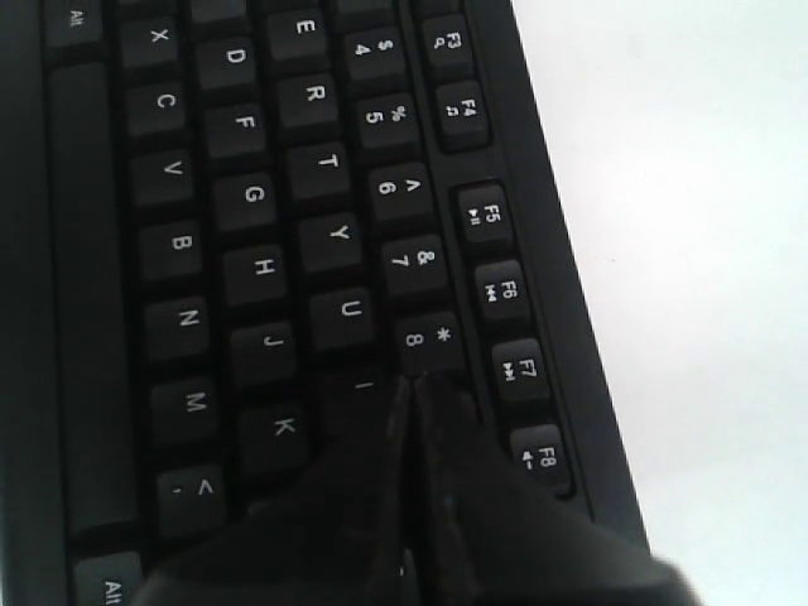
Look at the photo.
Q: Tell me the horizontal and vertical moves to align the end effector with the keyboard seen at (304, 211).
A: 2.5cm left, 3.5cm up
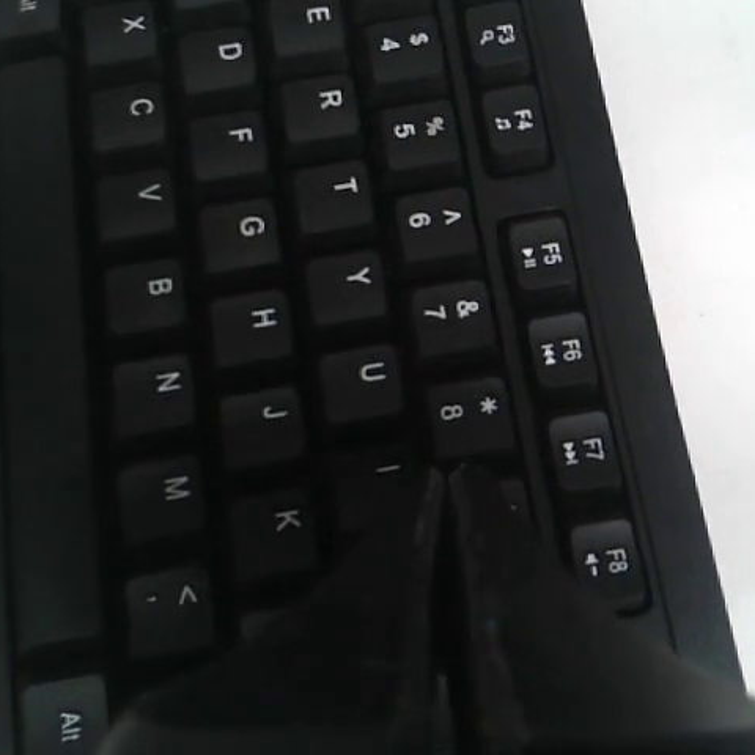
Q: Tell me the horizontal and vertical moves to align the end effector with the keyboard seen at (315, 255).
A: 2.4cm left, 3.7cm up
